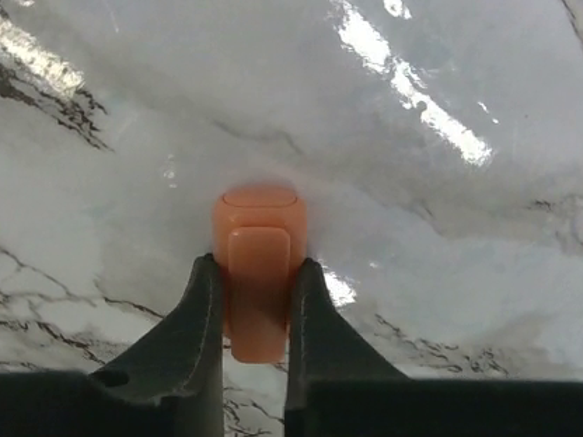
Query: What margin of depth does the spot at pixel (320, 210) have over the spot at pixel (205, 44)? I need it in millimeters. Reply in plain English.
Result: Estimated 21 millimetres.
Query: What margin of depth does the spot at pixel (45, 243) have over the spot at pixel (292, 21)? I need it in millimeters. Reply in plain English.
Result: Estimated 23 millimetres.
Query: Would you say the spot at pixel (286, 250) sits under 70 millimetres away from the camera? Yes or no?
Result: No.
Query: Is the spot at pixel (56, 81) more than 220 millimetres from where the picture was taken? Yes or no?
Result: No.
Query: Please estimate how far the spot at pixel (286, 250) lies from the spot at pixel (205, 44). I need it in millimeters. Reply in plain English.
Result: Somewhere around 52 millimetres.
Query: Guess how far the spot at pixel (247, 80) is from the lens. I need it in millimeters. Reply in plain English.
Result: I'd say 130 millimetres.
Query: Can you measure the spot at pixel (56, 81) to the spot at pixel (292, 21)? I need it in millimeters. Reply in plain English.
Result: Around 57 millimetres, point to point.
